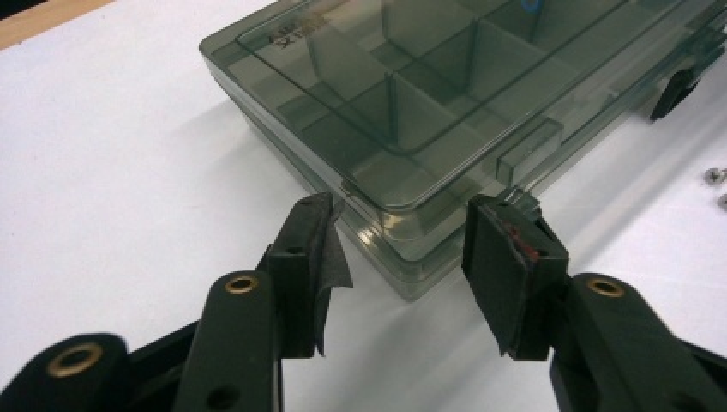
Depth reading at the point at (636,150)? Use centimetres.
17
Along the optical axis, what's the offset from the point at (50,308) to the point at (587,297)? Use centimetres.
-9
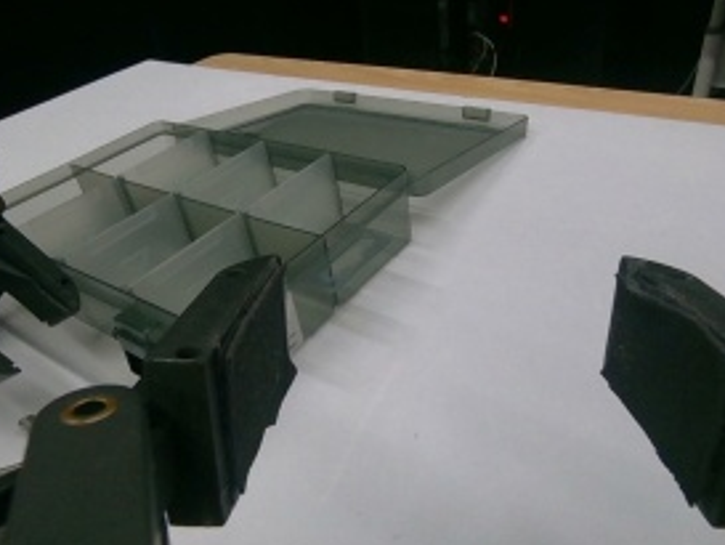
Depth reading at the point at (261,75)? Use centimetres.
57
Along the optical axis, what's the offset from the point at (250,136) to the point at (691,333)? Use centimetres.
-26
